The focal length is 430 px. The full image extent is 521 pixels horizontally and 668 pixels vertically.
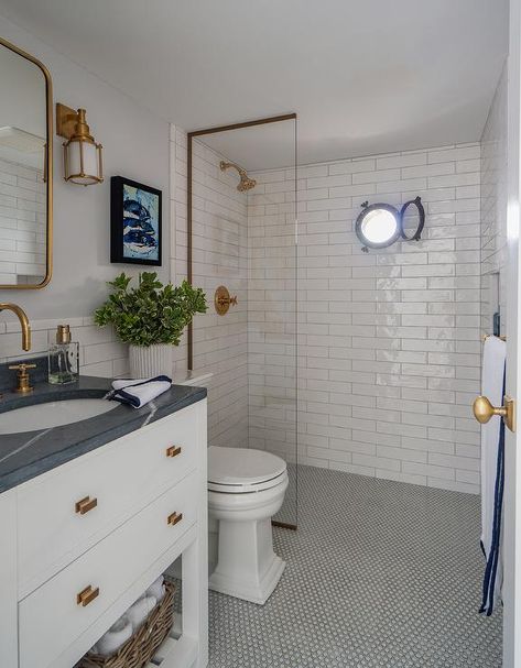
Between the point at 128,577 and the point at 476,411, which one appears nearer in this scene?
the point at 476,411

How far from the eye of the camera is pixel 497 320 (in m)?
2.12

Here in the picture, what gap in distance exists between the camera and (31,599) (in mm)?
911

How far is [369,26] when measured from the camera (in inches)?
66.2

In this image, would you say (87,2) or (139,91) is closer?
(87,2)

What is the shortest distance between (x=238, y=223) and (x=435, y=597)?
7.18ft

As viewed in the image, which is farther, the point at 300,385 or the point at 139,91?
the point at 300,385

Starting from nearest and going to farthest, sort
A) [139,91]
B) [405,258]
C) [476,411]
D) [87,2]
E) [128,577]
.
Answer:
[476,411] → [128,577] → [87,2] → [139,91] → [405,258]

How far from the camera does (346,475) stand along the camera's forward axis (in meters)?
3.31

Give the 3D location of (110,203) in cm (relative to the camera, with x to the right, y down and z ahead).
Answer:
(-72, -63, 210)

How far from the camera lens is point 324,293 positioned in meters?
3.37

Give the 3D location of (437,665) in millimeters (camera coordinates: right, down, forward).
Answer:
(644, 1204, 1576)

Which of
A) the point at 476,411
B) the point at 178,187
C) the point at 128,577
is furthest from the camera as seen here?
the point at 178,187

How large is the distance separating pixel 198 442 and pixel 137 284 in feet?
3.62

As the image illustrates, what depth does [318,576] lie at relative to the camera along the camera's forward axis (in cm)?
210

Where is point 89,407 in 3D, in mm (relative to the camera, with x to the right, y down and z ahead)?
(-596, 258, 1516)

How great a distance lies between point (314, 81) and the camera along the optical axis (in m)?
2.09

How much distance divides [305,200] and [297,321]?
94 cm

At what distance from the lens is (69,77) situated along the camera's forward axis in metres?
1.87

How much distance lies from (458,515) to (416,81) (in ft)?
8.15

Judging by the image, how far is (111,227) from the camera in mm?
2105

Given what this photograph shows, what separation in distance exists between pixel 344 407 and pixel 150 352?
1847 mm

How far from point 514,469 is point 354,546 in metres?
1.83
